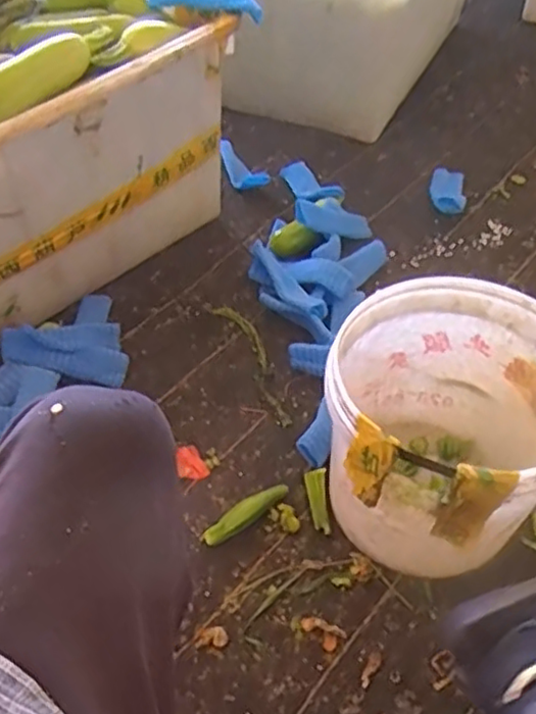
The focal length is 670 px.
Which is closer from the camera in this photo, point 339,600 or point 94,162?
point 339,600

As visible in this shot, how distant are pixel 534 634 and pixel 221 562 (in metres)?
0.366

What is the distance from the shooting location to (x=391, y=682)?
723 mm

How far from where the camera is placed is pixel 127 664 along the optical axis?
375mm

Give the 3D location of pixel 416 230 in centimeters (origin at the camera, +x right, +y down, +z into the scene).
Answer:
(25.4, -22.0, 121.0)

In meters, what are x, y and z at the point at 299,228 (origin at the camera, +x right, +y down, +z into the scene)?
(0.049, -0.205, 1.099)

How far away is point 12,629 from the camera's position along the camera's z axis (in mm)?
362

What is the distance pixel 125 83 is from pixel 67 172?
0.139 meters

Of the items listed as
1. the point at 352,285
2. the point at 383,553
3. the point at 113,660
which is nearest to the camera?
the point at 113,660

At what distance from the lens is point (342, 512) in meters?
0.797

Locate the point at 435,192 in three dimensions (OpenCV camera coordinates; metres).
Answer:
(0.286, -0.284, 1.209)

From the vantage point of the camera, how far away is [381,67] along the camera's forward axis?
1300 mm

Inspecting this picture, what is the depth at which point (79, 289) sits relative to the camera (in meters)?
1.046

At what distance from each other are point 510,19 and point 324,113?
736mm

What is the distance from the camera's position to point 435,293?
0.770 meters

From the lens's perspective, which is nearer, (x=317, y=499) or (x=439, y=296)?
(x=439, y=296)

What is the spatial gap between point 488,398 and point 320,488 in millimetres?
234

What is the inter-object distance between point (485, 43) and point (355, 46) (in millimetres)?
601

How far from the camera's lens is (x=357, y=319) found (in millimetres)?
747

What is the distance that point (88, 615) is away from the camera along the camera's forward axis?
0.374 metres

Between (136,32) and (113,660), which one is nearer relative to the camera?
(113,660)

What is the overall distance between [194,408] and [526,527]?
44.8cm

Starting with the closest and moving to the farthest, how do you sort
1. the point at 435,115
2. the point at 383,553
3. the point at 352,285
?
the point at 383,553, the point at 352,285, the point at 435,115
